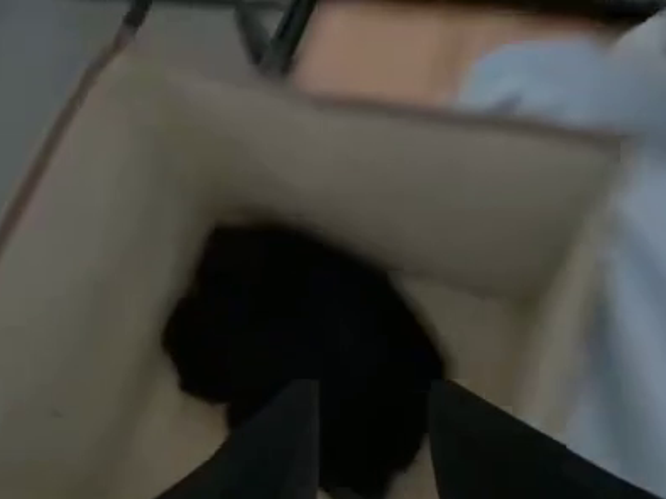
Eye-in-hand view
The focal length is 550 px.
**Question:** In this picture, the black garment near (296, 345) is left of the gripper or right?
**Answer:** Left.

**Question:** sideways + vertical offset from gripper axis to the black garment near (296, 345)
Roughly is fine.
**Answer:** Left: 3 cm / down: 10 cm.

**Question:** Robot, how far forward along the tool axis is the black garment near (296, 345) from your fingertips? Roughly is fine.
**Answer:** 26 cm.

